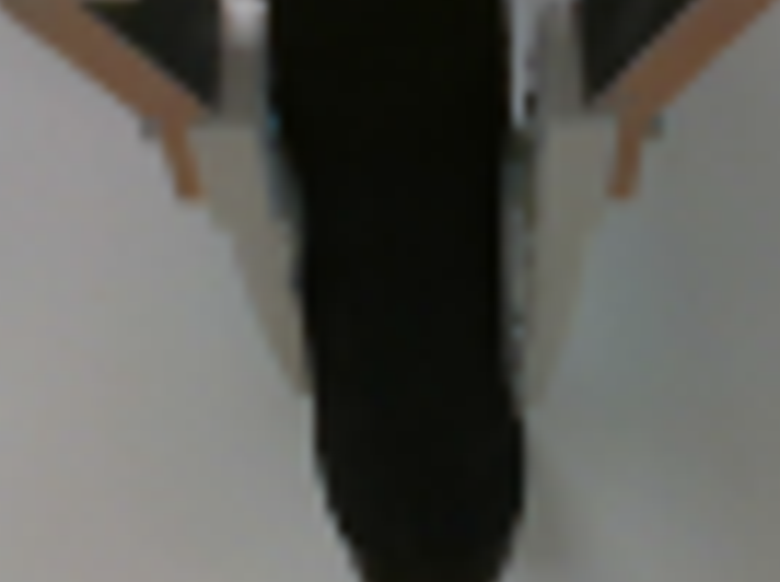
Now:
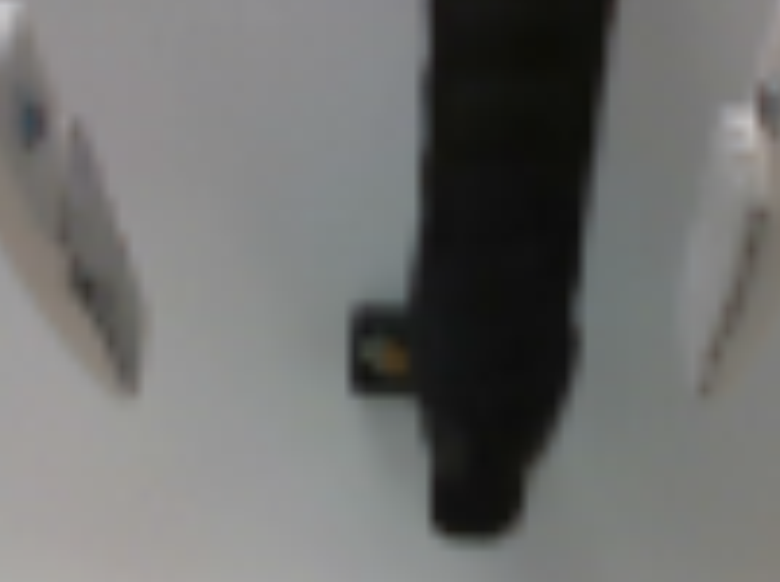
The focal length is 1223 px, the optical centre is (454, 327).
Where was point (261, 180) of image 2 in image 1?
out of view
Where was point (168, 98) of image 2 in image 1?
out of view
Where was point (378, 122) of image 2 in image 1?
out of view
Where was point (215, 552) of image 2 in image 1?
out of view
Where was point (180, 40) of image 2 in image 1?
out of view
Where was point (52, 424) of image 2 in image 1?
out of view
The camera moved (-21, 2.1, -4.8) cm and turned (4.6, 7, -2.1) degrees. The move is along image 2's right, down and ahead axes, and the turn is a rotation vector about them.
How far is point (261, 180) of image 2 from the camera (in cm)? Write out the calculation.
Match in image 1: out of view, so can't triangulate
Depth ≈ 27.2 cm
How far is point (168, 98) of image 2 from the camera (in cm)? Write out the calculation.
Match in image 1: out of view, so can't triangulate
Depth ≈ 26.4 cm
